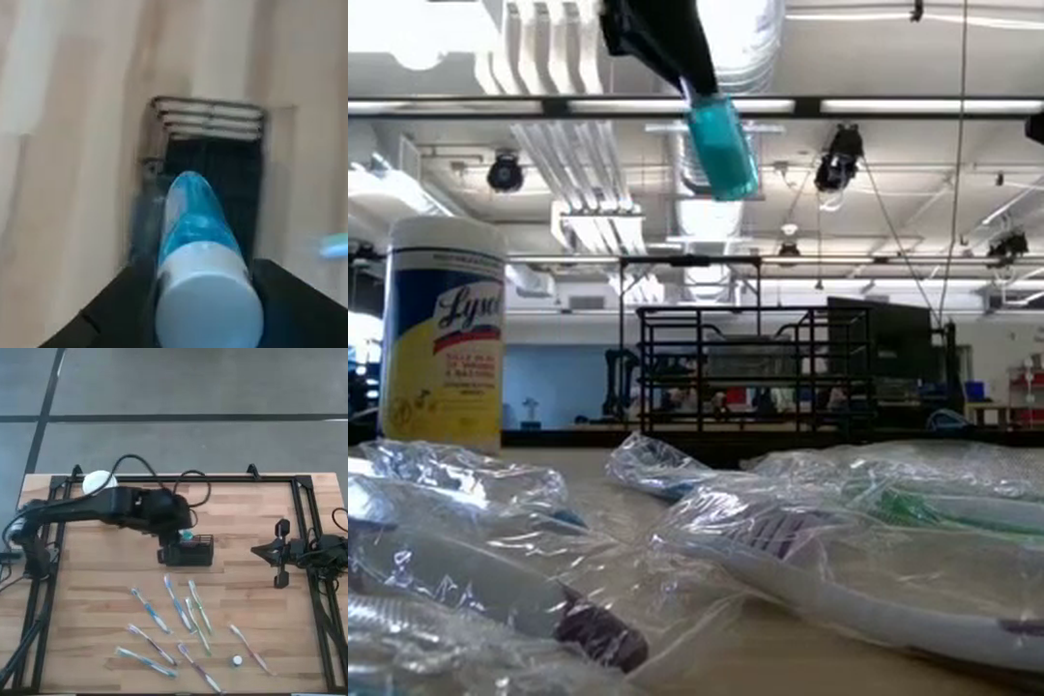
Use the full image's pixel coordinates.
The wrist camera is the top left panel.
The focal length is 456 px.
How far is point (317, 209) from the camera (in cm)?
35.8
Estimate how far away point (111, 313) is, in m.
0.08
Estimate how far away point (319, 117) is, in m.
0.37
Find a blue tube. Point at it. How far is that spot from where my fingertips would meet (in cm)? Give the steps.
Where the fingertips would meet: pixel (203, 277), depth ~ 11.0 cm
Blue tube: pixel (198, 271), depth ~ 8.6 cm
Forward = object depth - fingertip depth = 8.6 - 11.0 = -2.4 cm
Right of the fingertips ~ -0.3 cm
Down from the fingertips ~ -0.5 cm
Straight-line distance = sqrt(forward**2 + right**2 + down**2) = sqrt((-2.4)**2 + (-0.3)**2 + (-0.5)**2) = 2.5 cm
